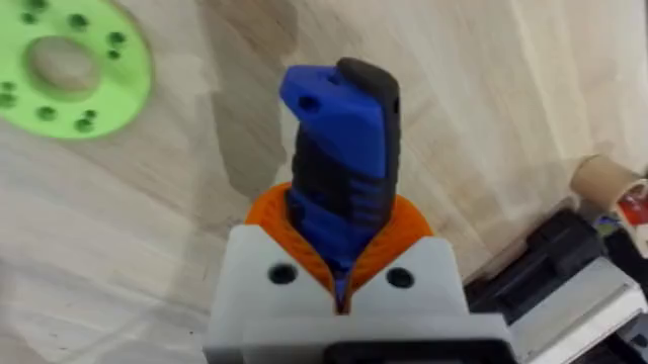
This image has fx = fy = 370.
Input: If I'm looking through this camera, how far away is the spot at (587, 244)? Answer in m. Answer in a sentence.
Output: In this image, the depth of the spot at (587, 244) is roughly 0.512 m.
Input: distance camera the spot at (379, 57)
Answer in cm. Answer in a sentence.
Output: In this image, the depth of the spot at (379, 57) is roughly 29.7 cm.
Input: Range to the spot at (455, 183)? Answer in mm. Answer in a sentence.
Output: From the lens, the spot at (455, 183) is about 420 mm away.
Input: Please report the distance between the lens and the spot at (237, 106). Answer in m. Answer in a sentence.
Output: Relative to the camera, the spot at (237, 106) sits at a depth of 0.278 m.
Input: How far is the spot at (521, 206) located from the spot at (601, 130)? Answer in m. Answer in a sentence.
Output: A string stretched from the spot at (521, 206) to the spot at (601, 130) would measure 0.134 m.
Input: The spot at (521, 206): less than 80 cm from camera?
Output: yes
